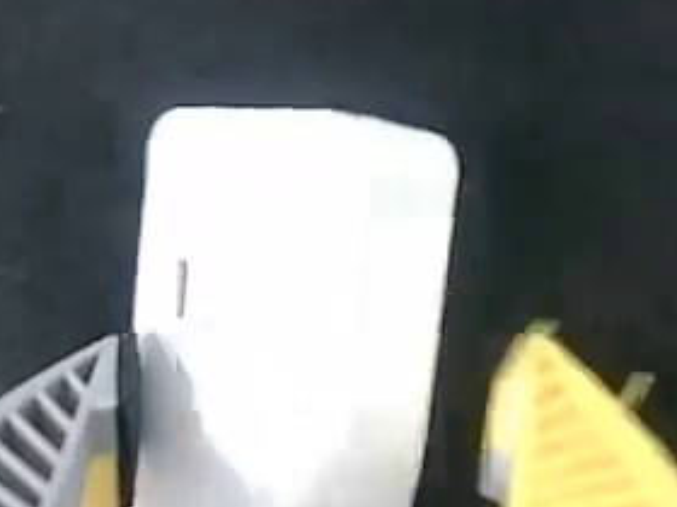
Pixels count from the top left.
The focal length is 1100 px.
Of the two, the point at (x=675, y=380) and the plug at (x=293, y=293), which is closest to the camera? Going with the plug at (x=293, y=293).
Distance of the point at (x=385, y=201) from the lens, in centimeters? Its depth is about 11.1cm.
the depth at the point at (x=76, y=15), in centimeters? I'd say 13.8cm.
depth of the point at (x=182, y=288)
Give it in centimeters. I'd say 11.4cm.
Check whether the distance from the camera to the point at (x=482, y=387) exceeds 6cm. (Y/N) Y
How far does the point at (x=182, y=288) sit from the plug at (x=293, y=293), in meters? Looks like 0.013m.
